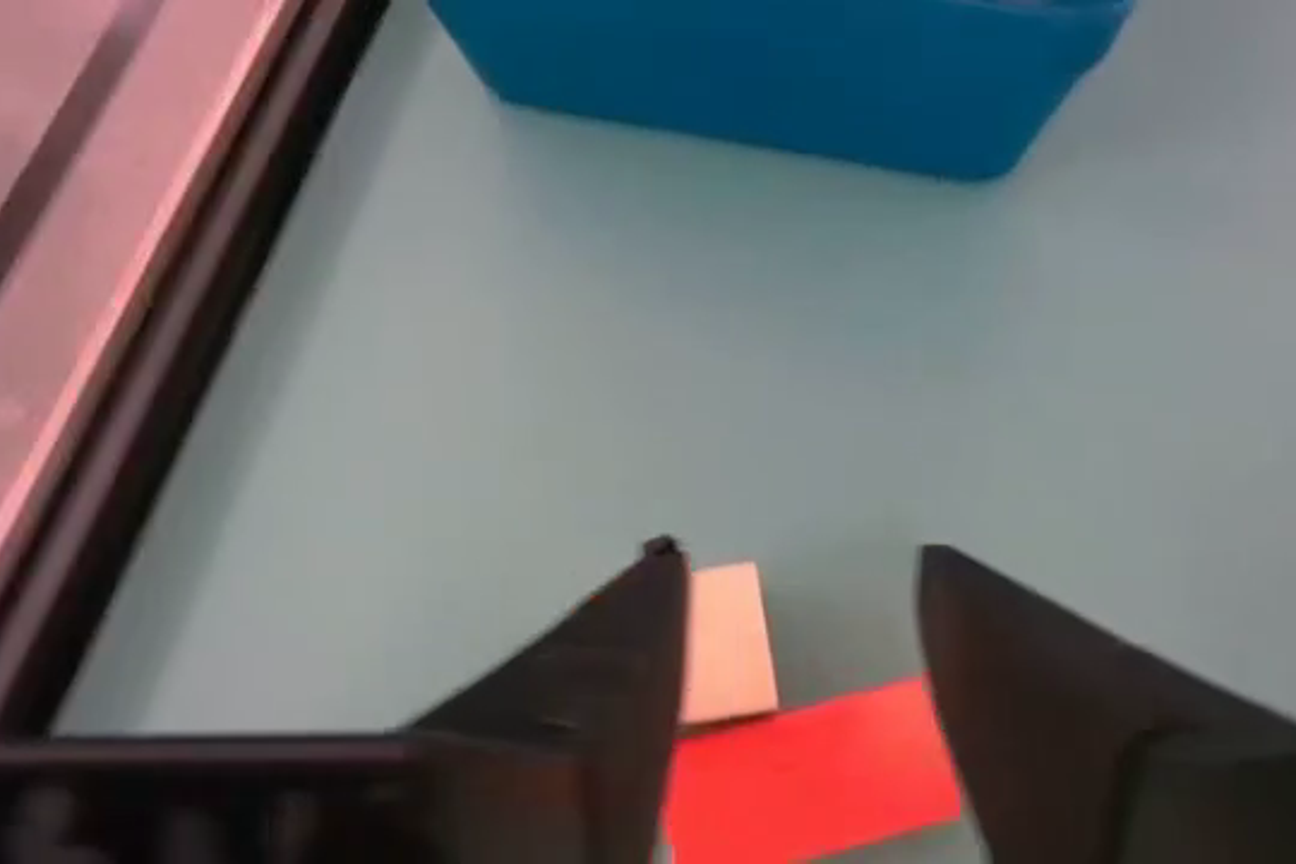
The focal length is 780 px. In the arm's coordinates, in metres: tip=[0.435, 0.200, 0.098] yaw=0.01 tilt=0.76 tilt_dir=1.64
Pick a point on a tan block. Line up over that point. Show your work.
Tan block: at (728, 646)
Where the gripper would land: (798, 656)
Gap right in the image ≈ -0.015 m
Gap up in the image ≈ -0.003 m
Image right, in the arm's axes = (cos(yaw), sin(yaw)) = (cos(0.01), sin(0.01)) = (1.000, 0.010)
Image up, in the arm's axes = (-sin(yaw), cos(yaw)) = (-0.010, 1.000)
Move = gap right * image right + gap up * image up = -0.015 * (1.000, 0.010) + (-0.003) * (-0.010, 1.000) = (-0.015, -0.003) m
Target = tip + move = (0.435, 0.200) + (-0.015, -0.003) = (0.420, 0.197) m
Length of the move = sqrt((-0.015)^2 + (-0.003)^2) = 0.015 m
Lined up already (within 0.02 m)? 0.015 < 0.02, so yes
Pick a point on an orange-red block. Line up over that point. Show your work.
Orange-red block: at (817, 766)
Where the gripper would land: (798, 656)
Gap right in the image ≈ 0.003 m
Gap up in the image ≈ -0.024 m
Image right, in the arm's axes = (cos(yaw), sin(yaw)) = (cos(0.01), sin(0.01)) = (1.000, 0.010)
Image up, in the arm's axes = (-sin(yaw), cos(yaw)) = (-0.010, 1.000)
Move = gap right * image right + gap up * image up = 0.003 * (1.000, 0.010) + (-0.024) * (-0.010, 1.000) = (0.003, -0.024) m
Target = tip + move = (0.435, 0.200) + (0.003, -0.024) = (0.438, 0.176) m
Length of the move = sqrt(0.003^2 + (-0.024)^2) = 0.024 m
Lined up already (within 0.02 m)? 0.024 >= 0.02, so no
